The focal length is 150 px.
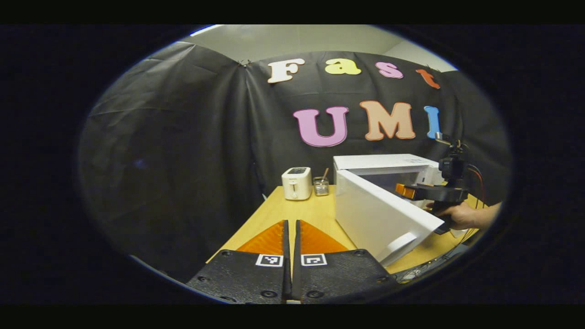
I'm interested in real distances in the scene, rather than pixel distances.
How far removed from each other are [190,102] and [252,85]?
0.45 metres

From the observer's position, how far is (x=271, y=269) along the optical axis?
0.186 ft

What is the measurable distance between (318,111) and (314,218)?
24.56 inches

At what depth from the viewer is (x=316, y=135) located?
79.8cm

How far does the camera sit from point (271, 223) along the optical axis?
0.52 metres

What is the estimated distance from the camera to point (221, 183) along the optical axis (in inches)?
26.04

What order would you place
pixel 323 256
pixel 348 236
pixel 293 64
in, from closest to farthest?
pixel 323 256
pixel 348 236
pixel 293 64

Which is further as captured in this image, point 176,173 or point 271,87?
point 271,87

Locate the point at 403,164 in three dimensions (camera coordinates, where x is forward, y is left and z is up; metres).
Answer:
(0.433, -0.416, 0.013)

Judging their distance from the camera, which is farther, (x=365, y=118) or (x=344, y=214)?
(x=365, y=118)

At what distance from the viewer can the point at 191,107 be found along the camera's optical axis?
1.539ft

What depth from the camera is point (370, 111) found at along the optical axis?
0.69 m

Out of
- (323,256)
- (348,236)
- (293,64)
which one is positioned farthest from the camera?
(293,64)

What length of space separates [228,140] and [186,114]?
0.29 metres

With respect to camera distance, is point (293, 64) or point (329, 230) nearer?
point (329, 230)

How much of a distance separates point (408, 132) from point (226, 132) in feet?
3.50

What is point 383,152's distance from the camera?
2.454 ft

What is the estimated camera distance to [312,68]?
67.4 cm

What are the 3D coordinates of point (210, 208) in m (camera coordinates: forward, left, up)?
(0.580, 0.385, -0.215)

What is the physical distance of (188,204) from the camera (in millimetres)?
474

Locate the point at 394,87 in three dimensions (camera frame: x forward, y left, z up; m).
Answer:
(0.608, -0.633, 0.563)

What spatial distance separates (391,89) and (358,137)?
44.3cm

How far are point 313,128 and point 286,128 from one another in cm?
15.8
